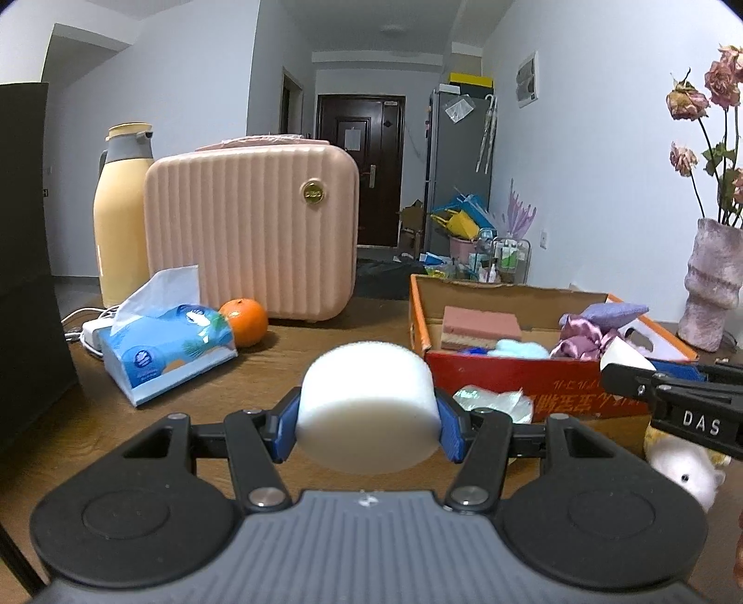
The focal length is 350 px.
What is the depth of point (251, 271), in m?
0.434
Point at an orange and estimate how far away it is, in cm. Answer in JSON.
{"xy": [246, 315], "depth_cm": 38.5}
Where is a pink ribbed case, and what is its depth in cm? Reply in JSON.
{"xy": [233, 213], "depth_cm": 40.7}
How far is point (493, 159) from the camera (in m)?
2.698
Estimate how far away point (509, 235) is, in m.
2.293
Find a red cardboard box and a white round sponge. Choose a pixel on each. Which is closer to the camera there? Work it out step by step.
Red cardboard box: pixel (558, 384), depth ≈ 26.8 cm
White round sponge: pixel (367, 403), depth ≈ 11.5 cm
Compare the depths: 11.5 < 26.8
Closer: white round sponge
